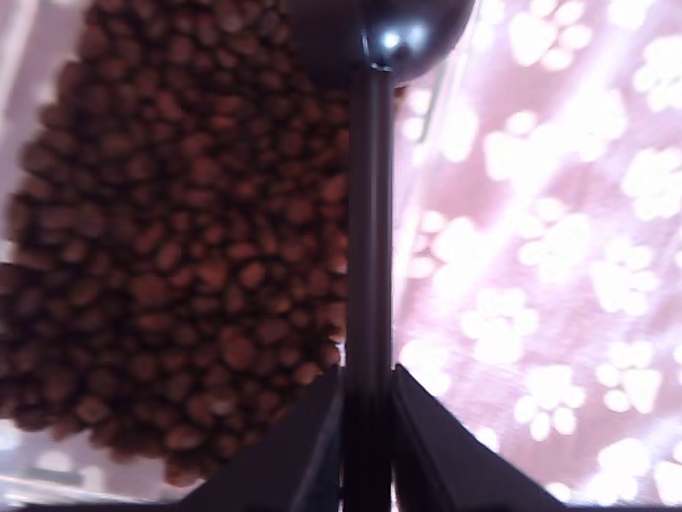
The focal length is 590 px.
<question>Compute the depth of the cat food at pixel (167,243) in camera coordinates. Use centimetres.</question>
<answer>Approximately 17.9 cm</answer>
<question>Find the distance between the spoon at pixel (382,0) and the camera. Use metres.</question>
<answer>Approximately 0.115 m</answer>
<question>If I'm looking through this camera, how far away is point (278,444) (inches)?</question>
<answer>Approximately 3.7 in</answer>
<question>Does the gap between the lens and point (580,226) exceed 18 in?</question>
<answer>No</answer>
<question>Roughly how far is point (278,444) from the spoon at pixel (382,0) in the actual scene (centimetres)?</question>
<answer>Approximately 8.4 cm</answer>
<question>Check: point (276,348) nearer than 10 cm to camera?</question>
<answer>No</answer>
